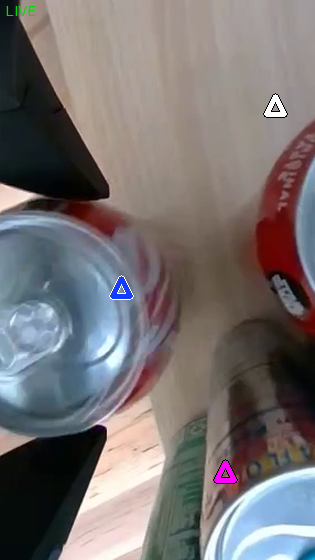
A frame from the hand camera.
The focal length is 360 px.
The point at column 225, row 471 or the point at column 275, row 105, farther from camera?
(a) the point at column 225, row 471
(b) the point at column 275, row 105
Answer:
(b)
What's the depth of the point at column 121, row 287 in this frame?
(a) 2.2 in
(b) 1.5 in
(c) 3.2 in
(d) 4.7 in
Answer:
(c)
